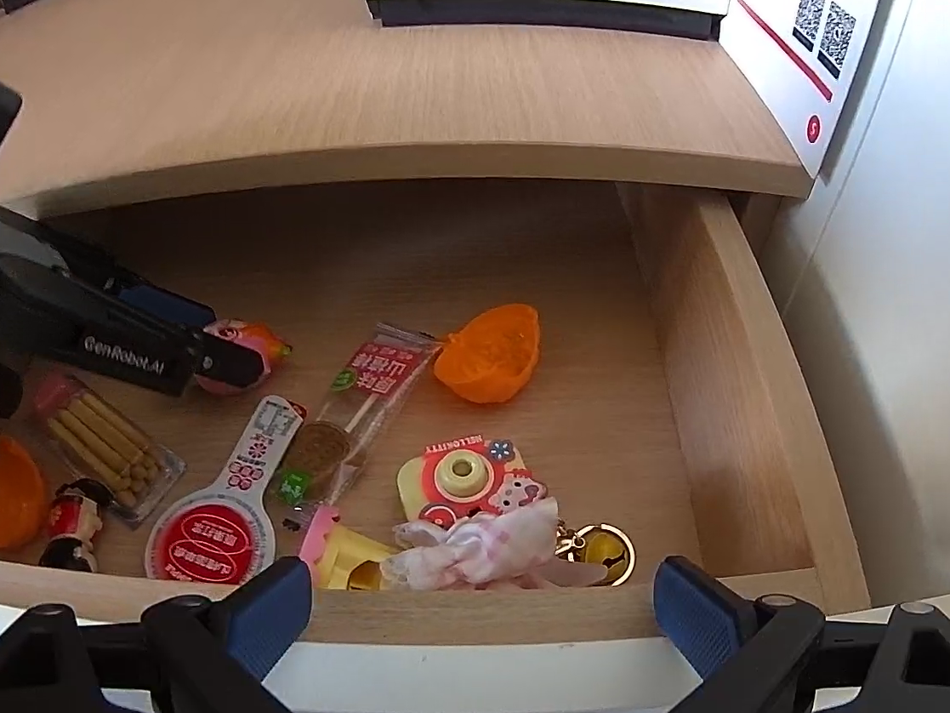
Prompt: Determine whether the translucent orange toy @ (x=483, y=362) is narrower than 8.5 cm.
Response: yes

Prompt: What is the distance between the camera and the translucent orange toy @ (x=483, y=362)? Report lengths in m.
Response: Roughly 0.292 m from the viewpoint.

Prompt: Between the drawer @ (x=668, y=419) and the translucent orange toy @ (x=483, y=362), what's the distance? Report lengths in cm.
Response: About 9.1 cm, straight-line.

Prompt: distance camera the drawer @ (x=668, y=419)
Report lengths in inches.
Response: I'd estimate 11.4 in.

